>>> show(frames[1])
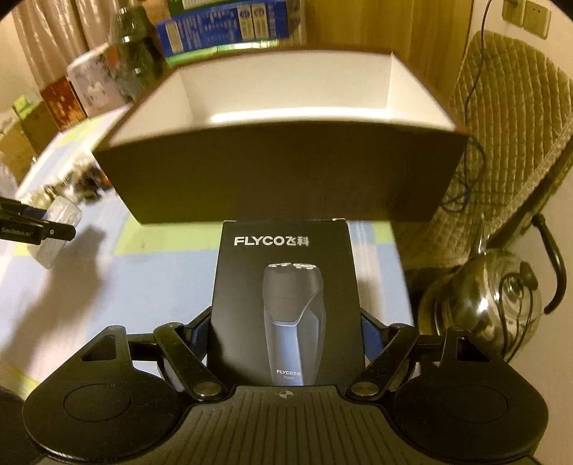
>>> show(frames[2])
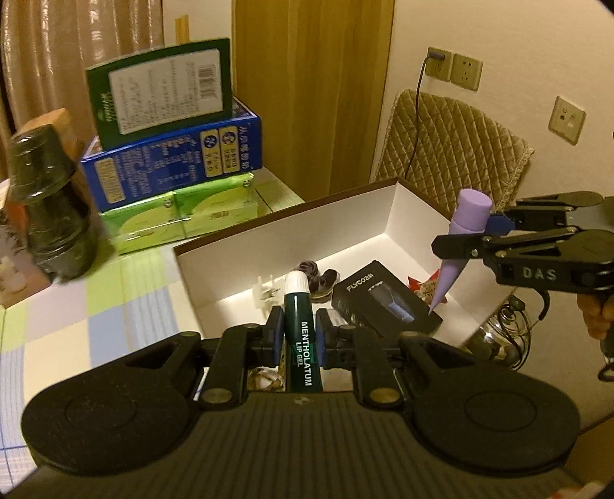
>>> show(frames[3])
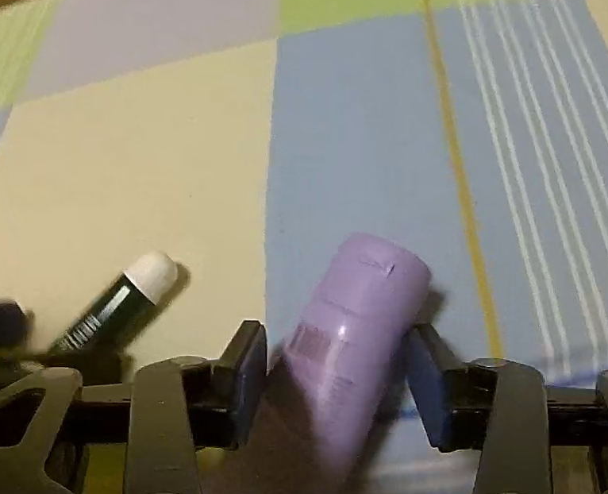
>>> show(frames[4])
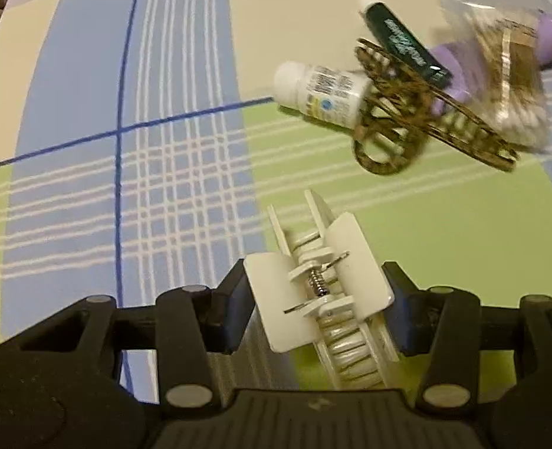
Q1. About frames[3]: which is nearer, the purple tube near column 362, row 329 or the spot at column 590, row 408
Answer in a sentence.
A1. Of the two, the purple tube near column 362, row 329 and the spot at column 590, row 408, the one nearest the camera is the spot at column 590, row 408.

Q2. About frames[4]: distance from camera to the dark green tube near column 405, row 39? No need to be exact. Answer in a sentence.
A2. The dark green tube near column 405, row 39 has a depth from the camera of 21 centimeters.

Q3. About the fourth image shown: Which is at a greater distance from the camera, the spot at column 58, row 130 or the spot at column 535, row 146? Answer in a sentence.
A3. Between the spot at column 535, row 146 and the spot at column 58, row 130, the one that lies farther from the camera is the spot at column 58, row 130.

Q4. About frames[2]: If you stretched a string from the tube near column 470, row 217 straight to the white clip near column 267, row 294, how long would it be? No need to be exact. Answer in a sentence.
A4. The distance separating the tube near column 470, row 217 and the white clip near column 267, row 294 is roughly 23 centimeters.

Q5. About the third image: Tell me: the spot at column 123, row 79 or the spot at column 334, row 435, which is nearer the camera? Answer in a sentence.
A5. Of the spot at column 123, row 79 and the spot at column 334, row 435, the camera is closer to the spot at column 334, row 435.

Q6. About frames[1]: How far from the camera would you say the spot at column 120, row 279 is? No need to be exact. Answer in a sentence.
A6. Along the camera's viewing axis, the spot at column 120, row 279 is 24 centimeters out.

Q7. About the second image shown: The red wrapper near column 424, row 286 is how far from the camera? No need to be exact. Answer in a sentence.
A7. The camera sees the red wrapper near column 424, row 286 at a depth of 36 centimeters.

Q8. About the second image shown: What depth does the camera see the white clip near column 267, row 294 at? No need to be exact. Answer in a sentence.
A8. The distance between the lens and the white clip near column 267, row 294 is 33 centimeters.

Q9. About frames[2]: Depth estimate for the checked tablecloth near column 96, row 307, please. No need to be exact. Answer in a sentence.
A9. The checked tablecloth near column 96, row 307 lies at roughly 34 centimeters from the camera.

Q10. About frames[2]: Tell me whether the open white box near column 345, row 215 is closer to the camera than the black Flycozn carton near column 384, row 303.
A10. No.

